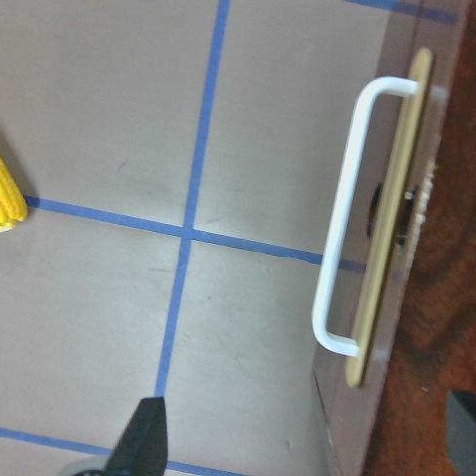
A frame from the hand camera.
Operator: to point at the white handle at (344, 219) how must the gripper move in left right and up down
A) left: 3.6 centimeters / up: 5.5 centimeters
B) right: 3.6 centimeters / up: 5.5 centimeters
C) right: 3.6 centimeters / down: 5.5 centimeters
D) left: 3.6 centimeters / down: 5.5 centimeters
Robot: B
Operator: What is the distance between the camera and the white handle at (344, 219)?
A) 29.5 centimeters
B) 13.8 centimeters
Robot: A
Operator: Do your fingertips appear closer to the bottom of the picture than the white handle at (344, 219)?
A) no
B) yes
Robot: B
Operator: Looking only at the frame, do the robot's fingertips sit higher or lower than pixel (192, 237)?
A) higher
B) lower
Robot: B
